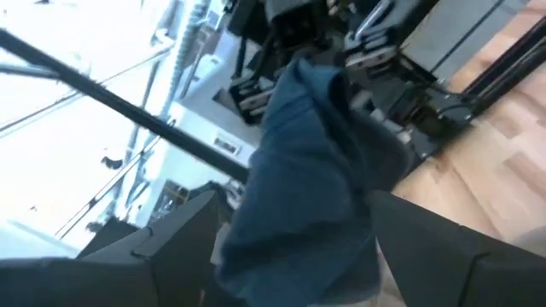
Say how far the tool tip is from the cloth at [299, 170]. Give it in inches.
3.1 in
